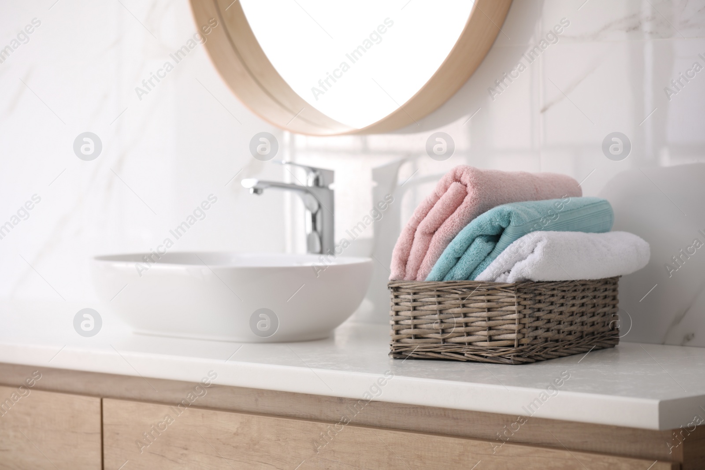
Estimate depth: the wicker basket at 501,319. Measure in metres.

approx. 1.32 metres

Next, the distance between the wicker basket at 501,319 and the spot at pixel 44,360. Measure in metres.

approx. 0.70 metres

Estimate the camera's range to the mint green towel at 514,228. Measure in metres.

approx. 1.32 metres

Give me the depth of the pink towel at 464,209. Measure in metres.

approx. 1.36 metres

How far away from the viewer does the white vessel sink at 232,294 sit, in metres?

approx. 1.50 metres

Check whether the distance from the camera to the white towel at 568,257 exceeds 0.65 metres. (Y/N)

Y

